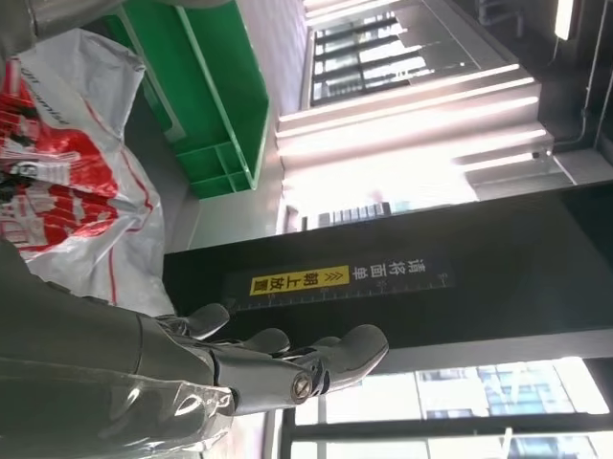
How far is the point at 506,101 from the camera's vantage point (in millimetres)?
3751

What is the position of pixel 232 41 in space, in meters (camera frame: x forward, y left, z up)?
(0.695, 0.127, 0.320)

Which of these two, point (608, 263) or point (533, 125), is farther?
point (533, 125)

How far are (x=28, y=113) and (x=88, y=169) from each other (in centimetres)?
4.4

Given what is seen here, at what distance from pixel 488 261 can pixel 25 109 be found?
0.33 meters

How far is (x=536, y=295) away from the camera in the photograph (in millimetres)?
313

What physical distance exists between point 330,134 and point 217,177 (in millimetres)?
3657

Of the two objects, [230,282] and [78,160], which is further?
[230,282]

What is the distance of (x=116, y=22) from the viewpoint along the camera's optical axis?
438 mm

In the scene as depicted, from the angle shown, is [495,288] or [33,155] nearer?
[33,155]

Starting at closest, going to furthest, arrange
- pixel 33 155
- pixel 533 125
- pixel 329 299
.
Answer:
pixel 33 155, pixel 329 299, pixel 533 125

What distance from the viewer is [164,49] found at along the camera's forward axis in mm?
459

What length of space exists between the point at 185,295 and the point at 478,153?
3.91 meters

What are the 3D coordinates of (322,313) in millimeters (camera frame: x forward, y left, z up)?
(342, -12, -69)

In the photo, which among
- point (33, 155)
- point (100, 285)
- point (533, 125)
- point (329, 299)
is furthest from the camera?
point (533, 125)

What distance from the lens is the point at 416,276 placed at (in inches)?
13.63

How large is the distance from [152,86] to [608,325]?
0.50 metres

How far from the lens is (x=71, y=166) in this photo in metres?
0.21

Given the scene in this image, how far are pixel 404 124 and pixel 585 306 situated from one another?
385.6 centimetres

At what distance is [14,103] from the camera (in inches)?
6.98

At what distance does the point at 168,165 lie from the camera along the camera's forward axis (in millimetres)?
509

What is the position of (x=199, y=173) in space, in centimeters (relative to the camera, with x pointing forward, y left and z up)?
(55.6, 14.7, 7.7)

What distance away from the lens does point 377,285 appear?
349 millimetres
